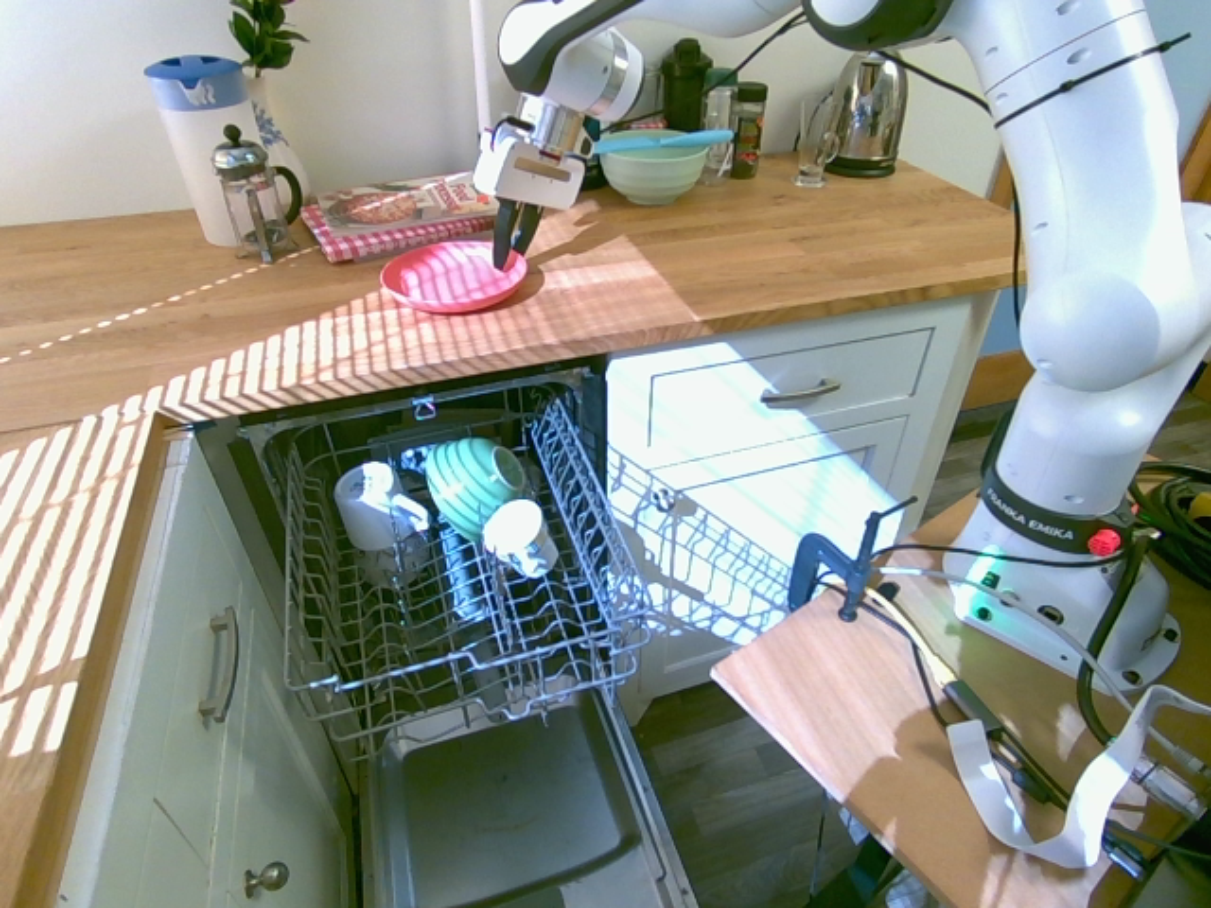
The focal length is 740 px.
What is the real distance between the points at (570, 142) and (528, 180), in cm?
7.3
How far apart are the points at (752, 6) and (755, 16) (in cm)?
1.3
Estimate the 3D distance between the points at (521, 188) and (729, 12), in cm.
36.1
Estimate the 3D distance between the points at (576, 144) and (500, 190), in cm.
13.2
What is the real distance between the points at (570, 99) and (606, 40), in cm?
7.4
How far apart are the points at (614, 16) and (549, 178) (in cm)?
29.6
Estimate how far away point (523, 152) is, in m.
0.950
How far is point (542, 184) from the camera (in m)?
1.013
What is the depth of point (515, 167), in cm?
95.2
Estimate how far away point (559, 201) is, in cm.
106.3
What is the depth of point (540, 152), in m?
0.974
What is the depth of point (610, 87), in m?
0.867
